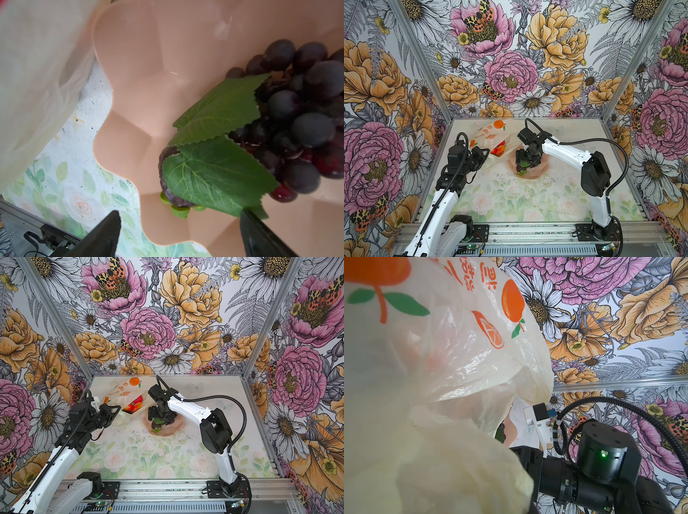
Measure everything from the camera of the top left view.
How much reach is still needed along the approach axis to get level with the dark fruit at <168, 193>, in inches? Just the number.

1.1

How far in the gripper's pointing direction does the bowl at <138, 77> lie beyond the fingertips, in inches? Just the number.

2.9

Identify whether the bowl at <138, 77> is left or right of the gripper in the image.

left

